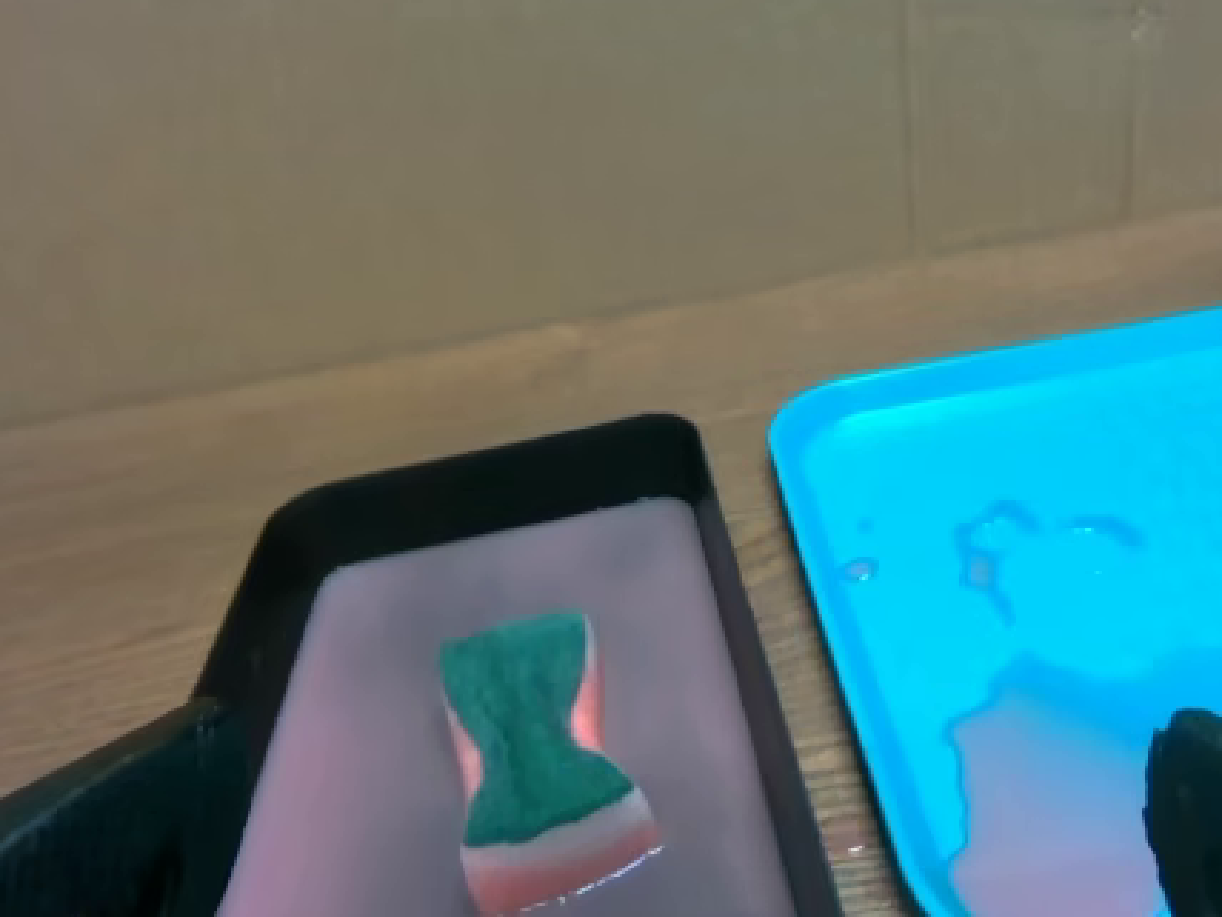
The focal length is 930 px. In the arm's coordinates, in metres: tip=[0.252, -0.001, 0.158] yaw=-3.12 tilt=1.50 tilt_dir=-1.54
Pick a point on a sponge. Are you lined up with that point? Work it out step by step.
Sponge: pixel (561, 829)
Going straight down, the gripper lands: below the picture
Error right in the picture ≈ -0.060 m
Error up in the picture ≈ 0.097 m
Picture right, in the arm's axes = (cos(yaw), sin(yaw)) = (cos(-3.12), sin(-3.12)) = (-1.000, -0.022)
Picture up, in the arm's axes = (-sin(yaw), cos(yaw)) = (0.022, -1.000)
Move = error right * picture right + error up * picture up = -0.060 * (-1.000, -0.022) + 0.097 * (0.022, -1.000) = (0.062, -0.096) m
New position = tip + move = (0.252, -0.001) + (0.062, -0.096) = (0.314, -0.097) m
Length of the move = sqrt(0.062^2 + (-0.096)^2) = 0.114 m
Lined up (within 0.02 m)? 0.114 >= 0.02, so no
